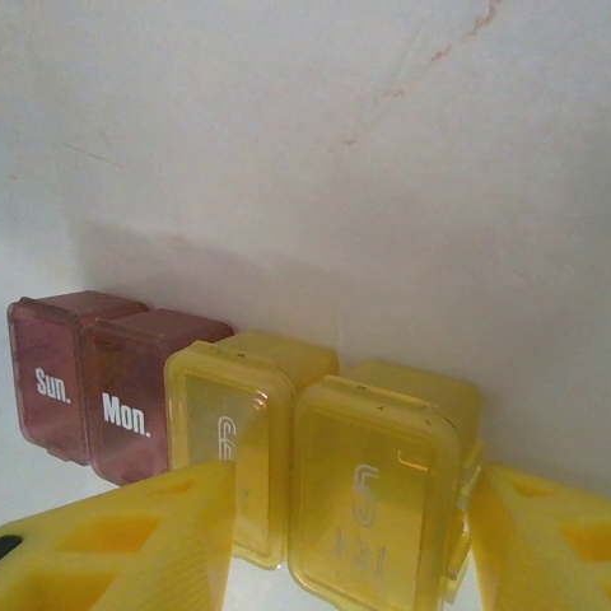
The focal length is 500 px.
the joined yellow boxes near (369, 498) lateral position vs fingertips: right by 0.1 inches
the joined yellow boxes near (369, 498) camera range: 3.2 inches
